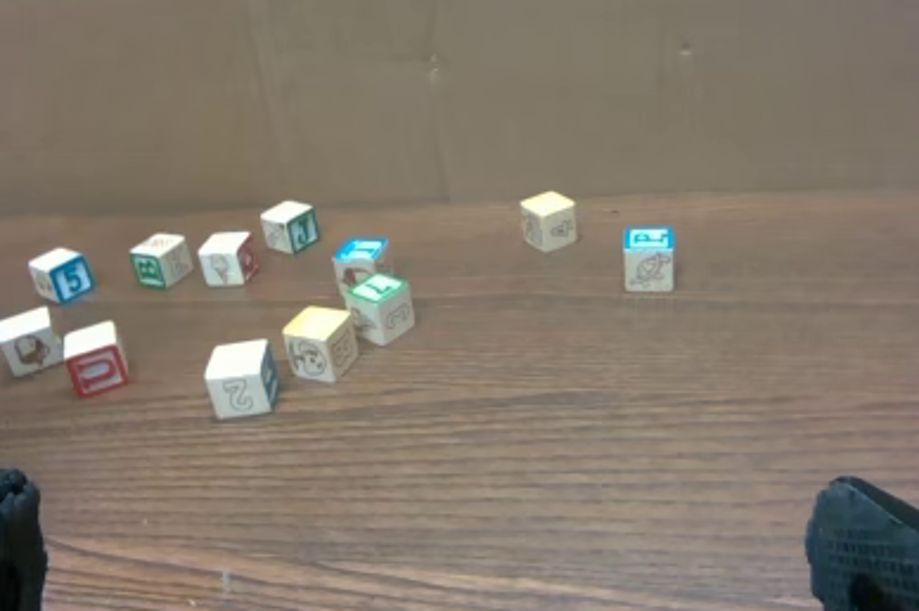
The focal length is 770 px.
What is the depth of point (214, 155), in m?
0.70
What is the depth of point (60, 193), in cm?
76.6
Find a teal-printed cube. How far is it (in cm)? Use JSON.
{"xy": [58, 271], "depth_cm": 57.2}
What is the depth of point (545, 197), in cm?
55.7
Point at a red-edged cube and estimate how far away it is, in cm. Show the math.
Location: (95, 351)
Edge pixels: (85, 330), (105, 390)
Apparent size = sqrt((105 - 85)^2 + (390 - 330)^2) = 63 px
Real size: about 3.9 cm
Distance from the camera = focal length * real size / apparent size = 770 * 3.9 / 63 = 47.7 cm
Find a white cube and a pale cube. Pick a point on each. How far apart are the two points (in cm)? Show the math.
White cube: at (242, 380), depth: about 41.4 cm
Pale cube: at (320, 330), depth: about 43.9 cm
Offset across the image: about 4.5 cm
Depth offset = 43.9 - 41.4 = 2.5 cm
Distance = sqrt(offset across the image^2 + depth offset^2) = sqrt(4.5^2 + 2.5^2) = 5.1 cm
